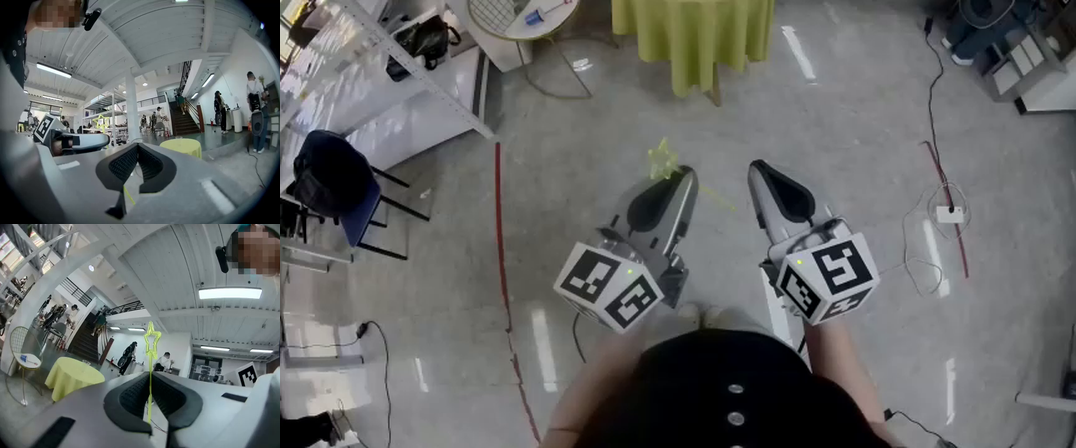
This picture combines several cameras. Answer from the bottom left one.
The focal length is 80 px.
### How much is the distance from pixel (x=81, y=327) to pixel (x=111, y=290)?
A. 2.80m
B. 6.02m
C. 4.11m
B.

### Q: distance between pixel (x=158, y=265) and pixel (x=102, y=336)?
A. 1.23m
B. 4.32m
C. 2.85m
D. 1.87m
B.

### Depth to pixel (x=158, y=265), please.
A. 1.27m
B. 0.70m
A.

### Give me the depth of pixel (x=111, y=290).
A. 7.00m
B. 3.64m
A.

